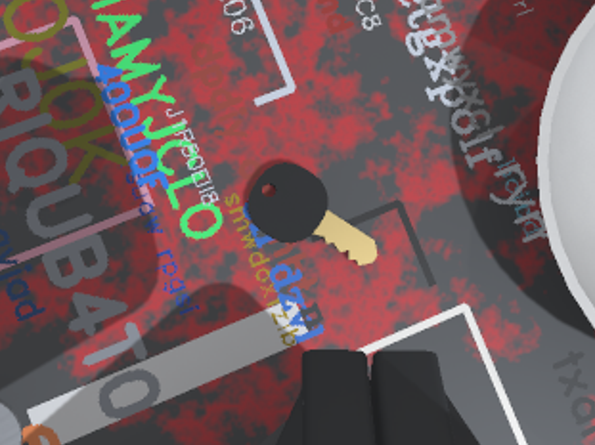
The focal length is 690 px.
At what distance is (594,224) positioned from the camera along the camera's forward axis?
0.205 meters

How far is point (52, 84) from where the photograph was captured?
19.7 centimetres

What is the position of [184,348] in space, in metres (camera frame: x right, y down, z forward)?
(-0.032, 0.036, 0.196)

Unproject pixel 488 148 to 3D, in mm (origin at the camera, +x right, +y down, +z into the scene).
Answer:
(58, -23, 210)

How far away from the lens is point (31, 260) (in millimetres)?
194

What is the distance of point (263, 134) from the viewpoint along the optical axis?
0.203m

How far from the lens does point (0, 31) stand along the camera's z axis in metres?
0.197

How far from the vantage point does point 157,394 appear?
19.5 cm

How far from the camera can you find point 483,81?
0.693ft

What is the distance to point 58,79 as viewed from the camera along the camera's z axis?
0.198m
